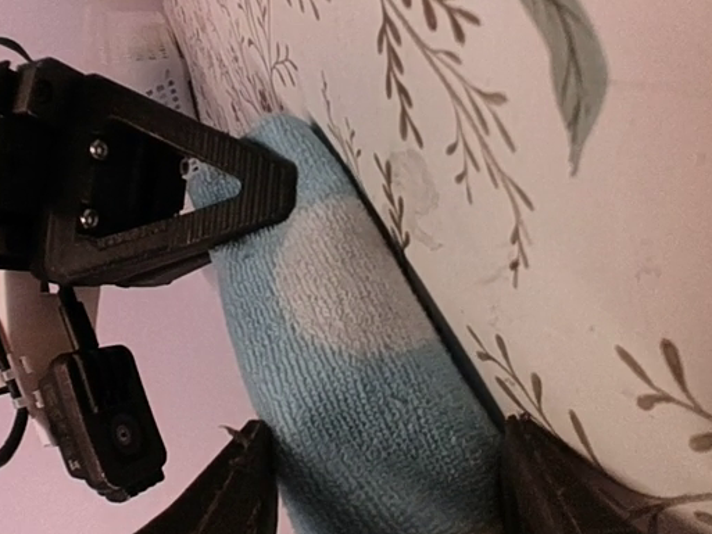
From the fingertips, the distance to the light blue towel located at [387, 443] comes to 0.9 cm.
